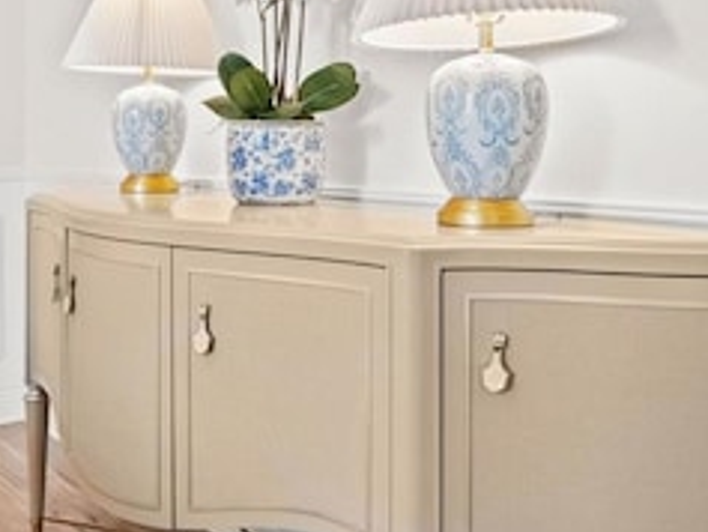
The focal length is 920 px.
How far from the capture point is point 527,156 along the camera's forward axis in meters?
1.34

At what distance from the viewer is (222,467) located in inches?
55.4

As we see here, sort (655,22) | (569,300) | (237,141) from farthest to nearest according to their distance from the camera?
1. (237,141)
2. (655,22)
3. (569,300)

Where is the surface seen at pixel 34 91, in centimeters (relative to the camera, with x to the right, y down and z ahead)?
(-112, -61, 307)

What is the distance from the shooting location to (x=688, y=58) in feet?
4.63

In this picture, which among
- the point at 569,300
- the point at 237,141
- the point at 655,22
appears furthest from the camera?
the point at 237,141

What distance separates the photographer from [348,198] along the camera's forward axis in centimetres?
194

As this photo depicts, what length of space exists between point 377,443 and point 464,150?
1.41 feet

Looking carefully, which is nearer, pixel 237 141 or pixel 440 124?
pixel 440 124

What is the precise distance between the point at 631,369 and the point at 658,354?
0.04m

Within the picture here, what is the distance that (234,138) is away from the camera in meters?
1.72

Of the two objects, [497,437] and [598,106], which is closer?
[497,437]

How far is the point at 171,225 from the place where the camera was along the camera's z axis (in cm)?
142

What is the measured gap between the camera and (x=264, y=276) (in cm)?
132

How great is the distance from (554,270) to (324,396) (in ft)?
1.16

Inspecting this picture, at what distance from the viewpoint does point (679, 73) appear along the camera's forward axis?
4.68ft

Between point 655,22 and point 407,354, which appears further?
point 655,22

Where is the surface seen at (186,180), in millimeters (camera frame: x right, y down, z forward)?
(-449, -229, 2391)

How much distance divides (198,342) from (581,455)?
22.3 inches

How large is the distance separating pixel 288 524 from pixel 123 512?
0.38 metres

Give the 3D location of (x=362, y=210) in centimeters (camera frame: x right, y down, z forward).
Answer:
(1, -11, 170)

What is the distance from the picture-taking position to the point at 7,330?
3.18m

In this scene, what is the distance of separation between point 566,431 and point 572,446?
0.02 meters
